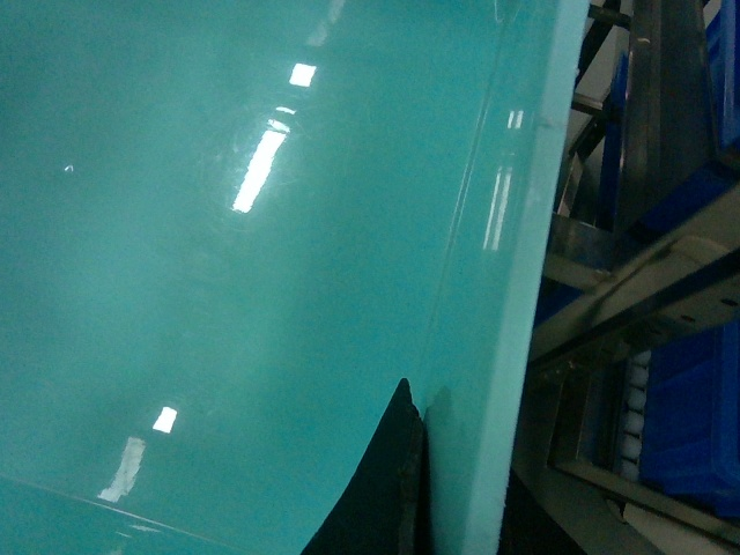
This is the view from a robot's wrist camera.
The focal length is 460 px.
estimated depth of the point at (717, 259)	31 cm.
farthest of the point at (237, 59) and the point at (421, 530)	The point at (237, 59).
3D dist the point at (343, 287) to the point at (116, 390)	9 cm.
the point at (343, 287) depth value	17 cm.
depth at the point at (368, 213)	17 cm.
